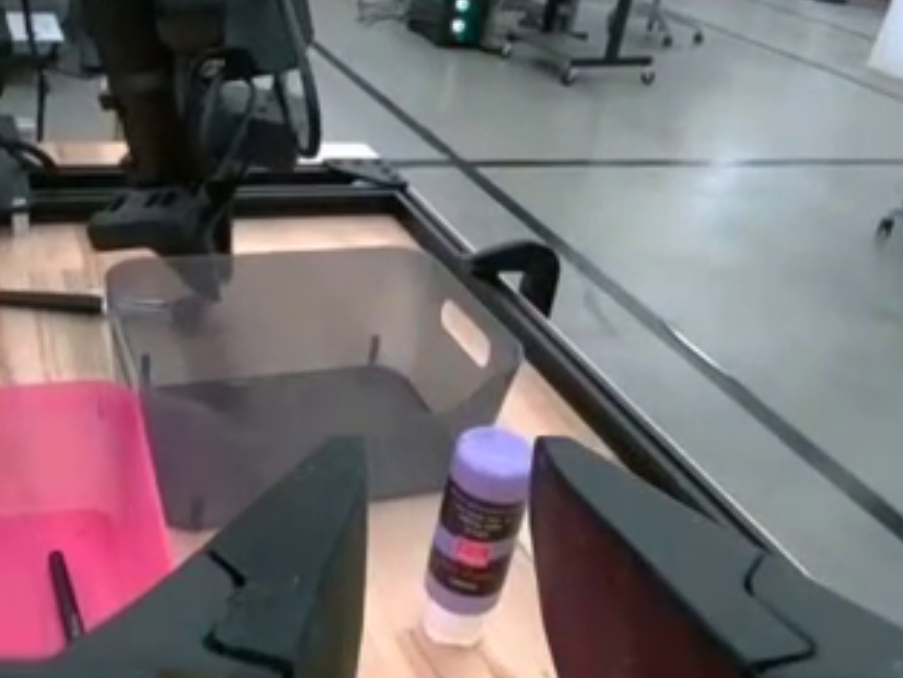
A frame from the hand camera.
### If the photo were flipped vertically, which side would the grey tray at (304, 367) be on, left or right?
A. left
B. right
A

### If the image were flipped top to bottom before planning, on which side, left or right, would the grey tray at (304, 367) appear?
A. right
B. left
B

